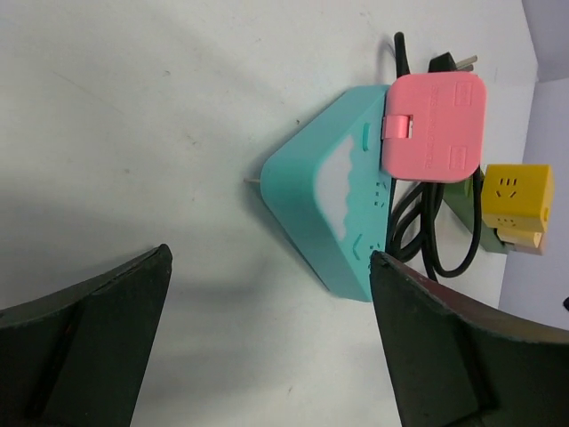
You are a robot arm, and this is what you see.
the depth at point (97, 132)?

Its depth is about 13.9 cm.

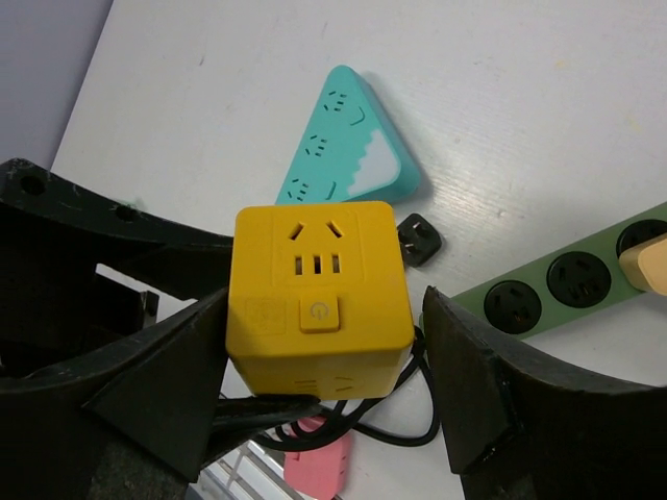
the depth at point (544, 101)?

Its depth is about 31.1 cm.

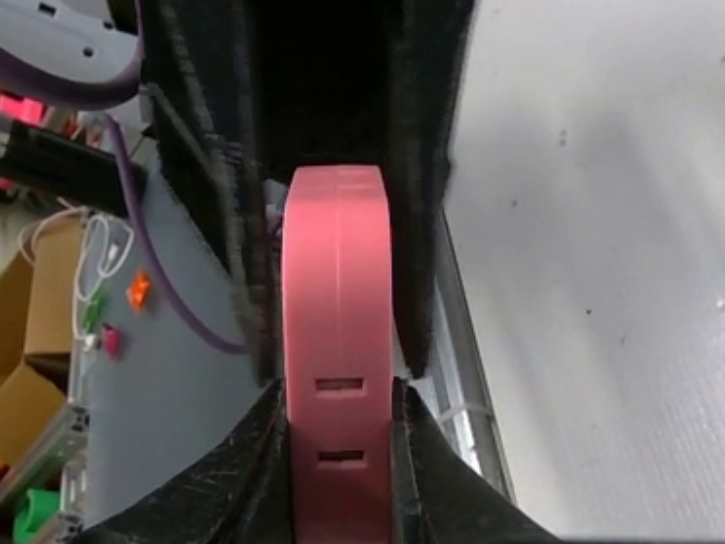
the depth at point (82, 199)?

Its depth is about 86.0 cm.

